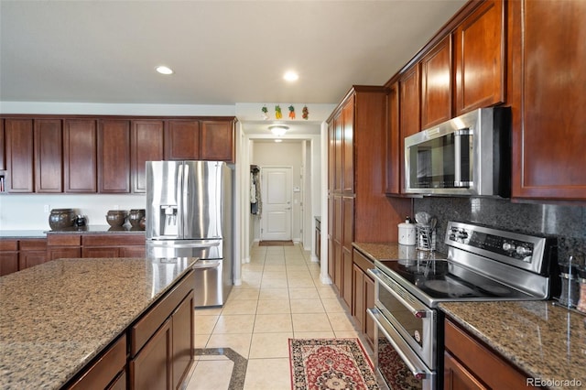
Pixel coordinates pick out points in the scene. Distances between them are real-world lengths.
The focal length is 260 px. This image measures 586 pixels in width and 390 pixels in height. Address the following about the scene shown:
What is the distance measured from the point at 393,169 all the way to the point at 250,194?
434cm

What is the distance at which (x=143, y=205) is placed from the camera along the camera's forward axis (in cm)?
376

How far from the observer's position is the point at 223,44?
2.18 m

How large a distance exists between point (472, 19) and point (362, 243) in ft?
5.76

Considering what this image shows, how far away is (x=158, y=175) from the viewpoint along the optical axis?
9.80 ft

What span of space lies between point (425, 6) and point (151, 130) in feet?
10.7

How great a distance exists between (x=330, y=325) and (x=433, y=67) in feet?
7.96

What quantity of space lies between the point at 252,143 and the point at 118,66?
366 cm

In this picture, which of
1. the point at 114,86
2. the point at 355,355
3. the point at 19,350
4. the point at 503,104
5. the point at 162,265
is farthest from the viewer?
the point at 114,86

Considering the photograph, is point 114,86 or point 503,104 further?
point 114,86

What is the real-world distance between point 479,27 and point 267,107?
8.79 feet

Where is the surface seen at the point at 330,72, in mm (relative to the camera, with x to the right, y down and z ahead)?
(393, -1265, 2701)

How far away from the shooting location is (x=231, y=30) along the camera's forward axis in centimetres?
200

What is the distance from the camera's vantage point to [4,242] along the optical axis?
313cm

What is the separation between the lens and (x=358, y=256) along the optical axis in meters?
2.33

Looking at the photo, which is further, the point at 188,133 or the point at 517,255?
the point at 188,133

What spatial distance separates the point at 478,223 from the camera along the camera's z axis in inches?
67.1

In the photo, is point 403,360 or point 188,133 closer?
point 403,360

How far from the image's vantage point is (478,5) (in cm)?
133

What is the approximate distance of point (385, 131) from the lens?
2.42 metres

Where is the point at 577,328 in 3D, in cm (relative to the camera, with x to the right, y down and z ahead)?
(103, 48, 95)

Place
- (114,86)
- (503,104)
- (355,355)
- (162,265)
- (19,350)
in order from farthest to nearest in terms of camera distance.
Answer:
(114,86) > (355,355) > (162,265) > (503,104) > (19,350)

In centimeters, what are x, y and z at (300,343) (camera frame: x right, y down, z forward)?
(7, 133, 233)
